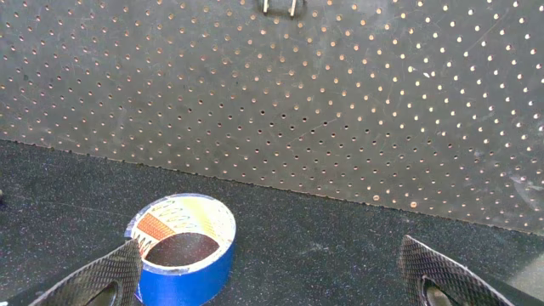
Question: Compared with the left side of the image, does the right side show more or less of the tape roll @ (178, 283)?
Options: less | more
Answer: less

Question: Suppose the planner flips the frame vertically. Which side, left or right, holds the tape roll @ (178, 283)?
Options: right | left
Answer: left

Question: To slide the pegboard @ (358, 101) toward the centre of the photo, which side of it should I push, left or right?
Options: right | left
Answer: right

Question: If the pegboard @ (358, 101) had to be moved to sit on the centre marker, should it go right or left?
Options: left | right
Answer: left

